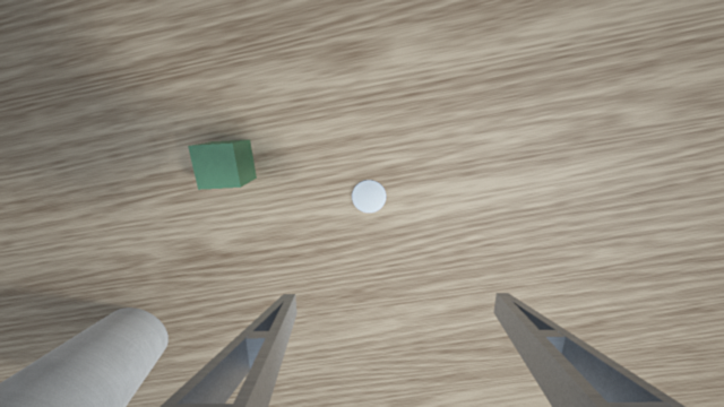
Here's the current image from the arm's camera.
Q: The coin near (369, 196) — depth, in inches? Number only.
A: 7.9
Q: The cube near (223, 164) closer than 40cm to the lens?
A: yep
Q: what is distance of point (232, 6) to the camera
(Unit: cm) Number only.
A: 17.1
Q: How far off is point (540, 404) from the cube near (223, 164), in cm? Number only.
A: 32.5
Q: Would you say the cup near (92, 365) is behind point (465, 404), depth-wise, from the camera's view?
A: nope
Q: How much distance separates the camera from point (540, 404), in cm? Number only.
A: 25.7
